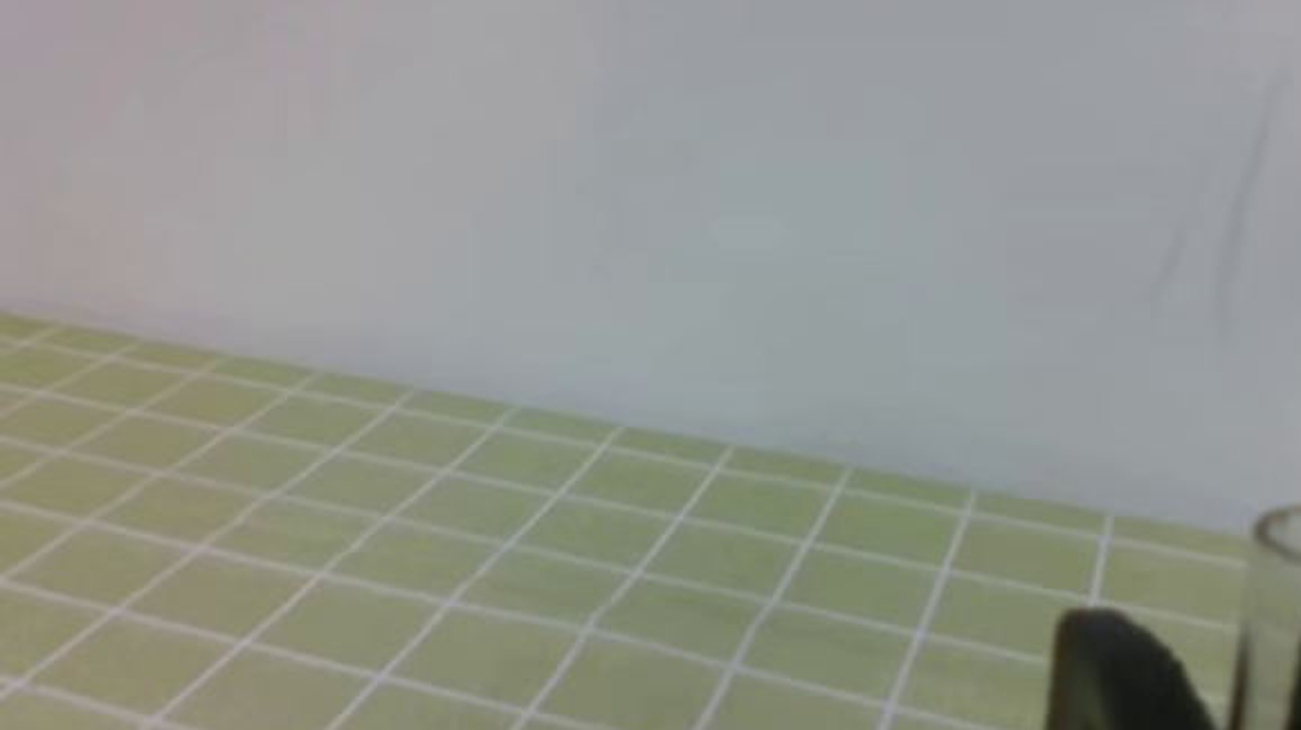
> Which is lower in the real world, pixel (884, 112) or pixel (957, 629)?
Pixel (957, 629)
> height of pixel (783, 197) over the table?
Approx. 10.3cm
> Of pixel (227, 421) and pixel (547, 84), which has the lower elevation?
Pixel (227, 421)
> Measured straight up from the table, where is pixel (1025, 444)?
Approx. 1.9cm
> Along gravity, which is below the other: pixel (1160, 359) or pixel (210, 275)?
Pixel (210, 275)
